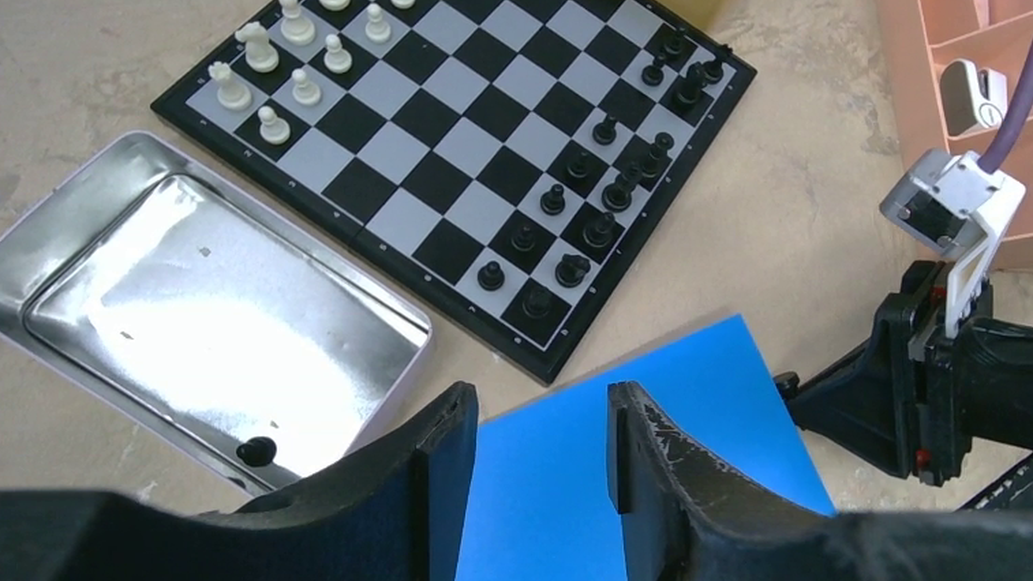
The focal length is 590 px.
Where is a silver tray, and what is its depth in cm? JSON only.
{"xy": [172, 296], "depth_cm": 32.2}
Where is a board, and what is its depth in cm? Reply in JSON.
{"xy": [416, 164], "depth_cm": 35.7}
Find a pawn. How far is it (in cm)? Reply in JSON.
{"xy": [272, 130], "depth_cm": 34.0}
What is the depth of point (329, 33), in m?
0.37
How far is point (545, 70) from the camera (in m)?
0.39
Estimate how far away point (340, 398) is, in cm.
32.5
